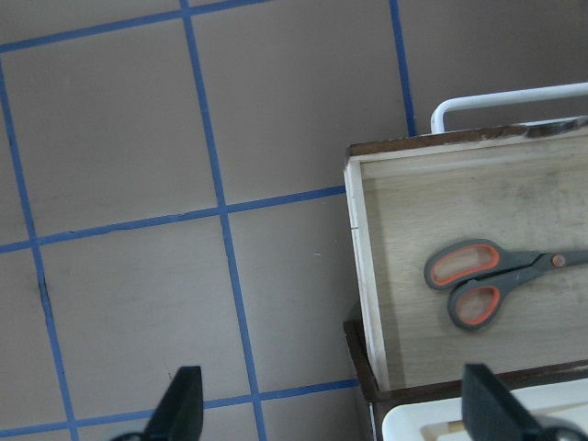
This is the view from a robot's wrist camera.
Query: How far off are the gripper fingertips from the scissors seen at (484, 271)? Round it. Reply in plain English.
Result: Distance from the claw tips to the scissors seen at (484, 271) is estimated at 0.27m.
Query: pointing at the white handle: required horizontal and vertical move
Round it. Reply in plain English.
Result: Pointing the fingers straight at the white handle calls for a shift of 0.22m right and 0.15m up.
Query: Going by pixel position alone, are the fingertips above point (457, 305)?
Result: No.
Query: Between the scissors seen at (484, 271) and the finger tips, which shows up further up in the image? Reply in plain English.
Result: In the image, the scissors seen at (484, 271) appears further up.
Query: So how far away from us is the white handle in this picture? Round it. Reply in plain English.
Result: The white handle sits 0.36m from the camera.
